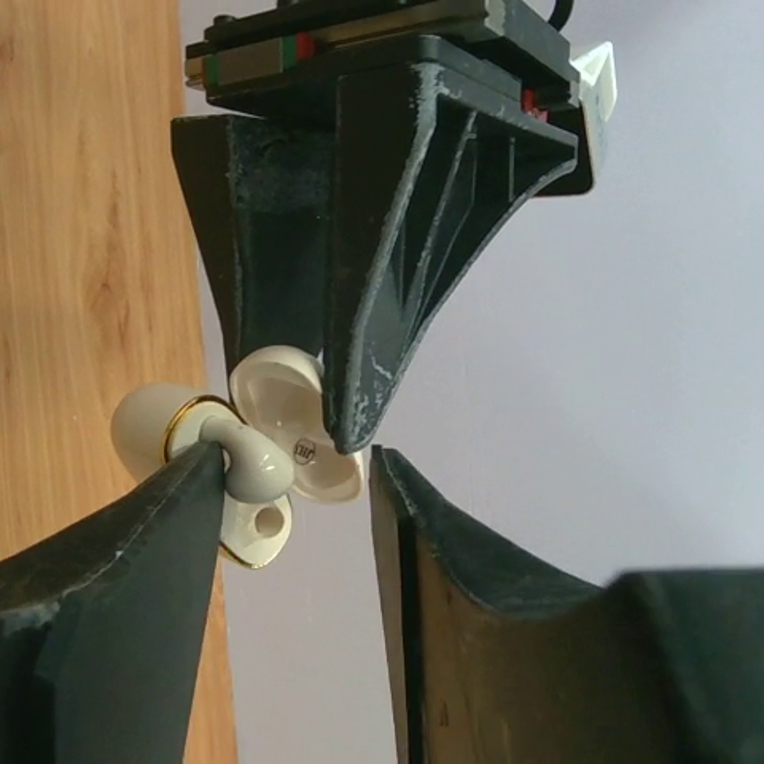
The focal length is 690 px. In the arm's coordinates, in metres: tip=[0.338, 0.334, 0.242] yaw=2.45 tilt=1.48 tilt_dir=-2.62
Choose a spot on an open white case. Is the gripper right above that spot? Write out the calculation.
Open white case: pixel (288, 417)
Where the gripper would land: (262, 462)
Error right in the image: about 0.005 m
Error up in the image: about 0.011 m
Image right, in the arm's axes = (cos(yaw), sin(yaw)) = (cos(2.45), sin(2.45)) = (-0.770, 0.638)
Image up, in the arm's axes = (-sin(yaw), cos(yaw)) = (-0.638, -0.770)
Move = error right * image right + error up * image up = 0.005 * (-0.770, 0.638) + 0.011 * (-0.638, -0.770) = (-0.011, -0.005) m
Target = tip + move = (0.338, 0.334) + (-0.011, -0.005) = (0.327, 0.329) m
Length of the move = sqrt((-0.011)^2 + (-0.005)^2) = 0.012 m
Lined up (within 0.02 m)? 0.012 < 0.02, so yes
